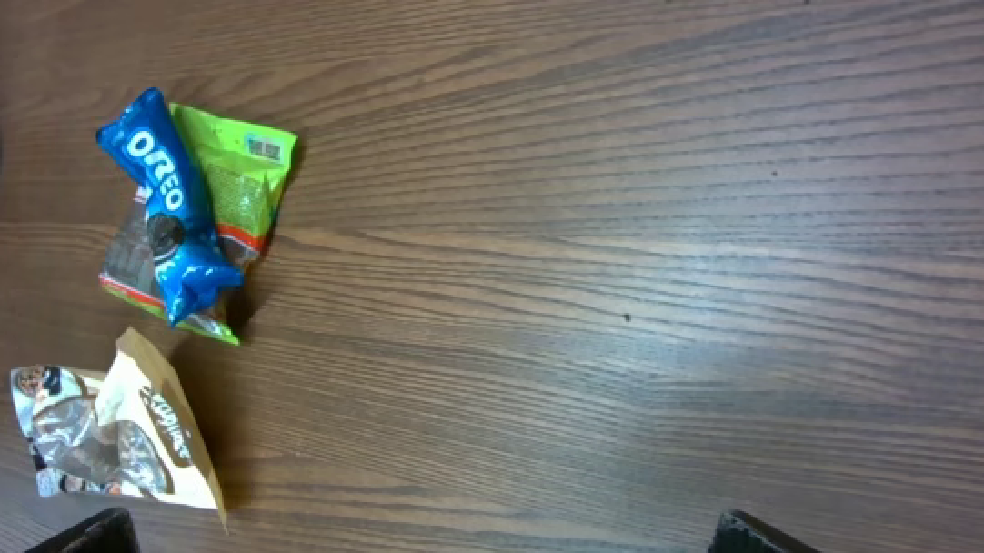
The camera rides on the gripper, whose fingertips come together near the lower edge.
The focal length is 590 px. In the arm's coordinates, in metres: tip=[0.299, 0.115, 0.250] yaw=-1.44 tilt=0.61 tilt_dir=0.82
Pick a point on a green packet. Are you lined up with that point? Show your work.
Green packet: pixel (240, 151)
Where the gripper would land if lowered vertically: (612, 401)
Error right in the image ~ -0.264 m
Error up in the image ~ 0.174 m
Image right, in the arm's axes = (cos(yaw), sin(yaw)) = (cos(-1.44), sin(-1.44)) = (0.130, -0.991)
Image up, in the arm's axes = (-sin(yaw), cos(yaw)) = (0.991, 0.130)
Move = error right * image right + error up * image up = -0.264 * (0.130, -0.991) + 0.174 * (0.991, 0.130) = (0.138, 0.284) m
New position = tip + move = (0.299, 0.115) + (0.138, 0.284) = (0.437, 0.399) m
Distance to move = sqrt(0.138**2 + 0.284**2) = 0.316 m
Lined up (within 0.02 m)? 0.316 >= 0.02, so no
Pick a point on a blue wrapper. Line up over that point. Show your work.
Blue wrapper: pixel (140, 142)
Where the gripper would land if lowered vertically: (612, 401)
Error right in the image ~ -0.305 m
Error up in the image ~ 0.170 m
Image right, in the arm's axes = (cos(yaw), sin(yaw)) = (cos(-1.44), sin(-1.44)) = (0.130, -0.991)
Image up, in the arm's axes = (-sin(yaw), cos(yaw)) = (0.991, 0.130)
Move = error right * image right + error up * image up = -0.305 * (0.130, -0.991) + 0.170 * (0.991, 0.130) = (0.129, 0.324) m
New position = tip + move = (0.299, 0.115) + (0.129, 0.324) = (0.428, 0.439) m
Distance to move = sqrt(0.129**2 + 0.324**2) = 0.349 m
Lined up to begin with (within 0.02 m)? 0.349 >= 0.02, so no
